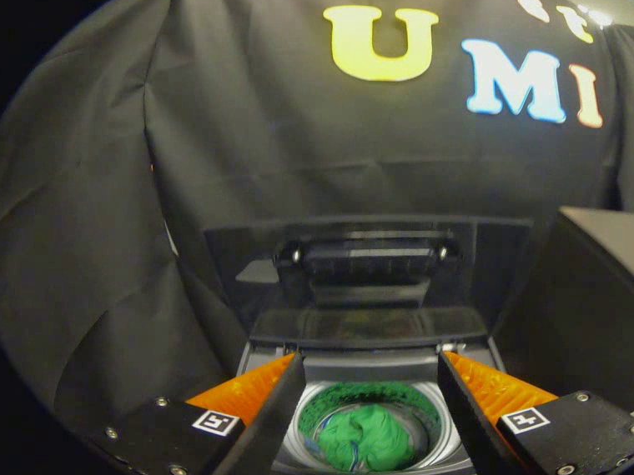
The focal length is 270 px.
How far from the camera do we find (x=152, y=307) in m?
0.604

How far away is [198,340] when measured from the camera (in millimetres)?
731

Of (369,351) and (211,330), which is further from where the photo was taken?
(211,330)

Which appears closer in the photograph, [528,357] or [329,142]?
[528,357]

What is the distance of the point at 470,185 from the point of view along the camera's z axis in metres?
0.714

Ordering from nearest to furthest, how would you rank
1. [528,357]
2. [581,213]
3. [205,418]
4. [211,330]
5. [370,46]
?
[205,418] → [581,213] → [528,357] → [370,46] → [211,330]

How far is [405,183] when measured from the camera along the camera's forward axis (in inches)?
28.80

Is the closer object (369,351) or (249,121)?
(369,351)

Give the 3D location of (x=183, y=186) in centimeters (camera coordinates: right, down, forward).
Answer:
(-35.0, -15.0, 63.7)

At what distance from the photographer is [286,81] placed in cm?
59.6

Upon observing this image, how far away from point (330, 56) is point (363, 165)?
0.376 m

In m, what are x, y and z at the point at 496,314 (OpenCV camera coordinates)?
(0.242, 0.123, 0.302)

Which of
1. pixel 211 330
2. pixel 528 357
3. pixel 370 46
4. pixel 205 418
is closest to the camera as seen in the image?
pixel 205 418

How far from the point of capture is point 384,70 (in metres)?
0.601

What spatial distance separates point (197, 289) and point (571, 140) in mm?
1350

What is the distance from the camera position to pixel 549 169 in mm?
640

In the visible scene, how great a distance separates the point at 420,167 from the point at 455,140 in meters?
0.143

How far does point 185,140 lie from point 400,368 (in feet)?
2.334

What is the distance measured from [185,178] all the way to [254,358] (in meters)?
0.518

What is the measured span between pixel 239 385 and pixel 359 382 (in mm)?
312

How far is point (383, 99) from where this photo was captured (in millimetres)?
638

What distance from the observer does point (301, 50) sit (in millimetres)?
557

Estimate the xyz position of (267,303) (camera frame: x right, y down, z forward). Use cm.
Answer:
(-6.9, 9.9, 35.1)
